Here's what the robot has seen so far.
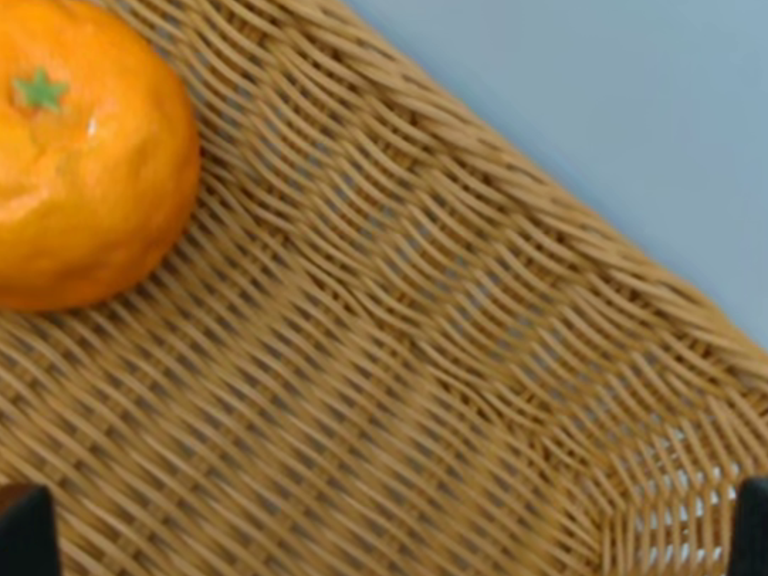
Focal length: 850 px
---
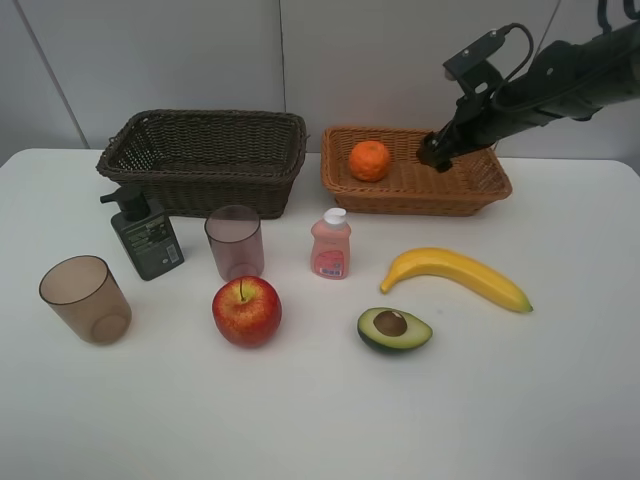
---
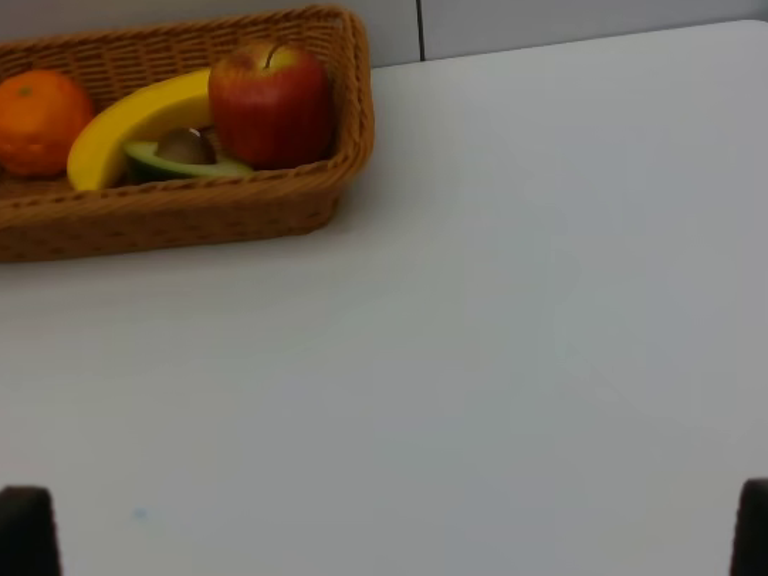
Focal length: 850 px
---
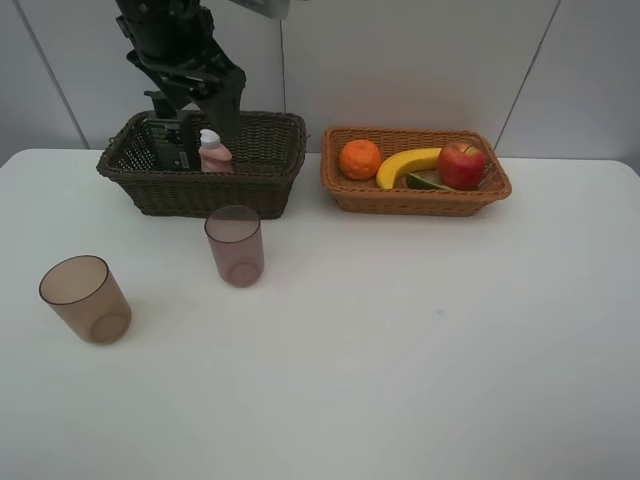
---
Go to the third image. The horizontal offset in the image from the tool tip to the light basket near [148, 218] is 0.136m to the left.
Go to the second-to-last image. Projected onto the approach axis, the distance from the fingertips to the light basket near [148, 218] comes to 0.392m.
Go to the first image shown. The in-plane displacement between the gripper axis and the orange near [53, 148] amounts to 0.072m to the left and 0.036m up.
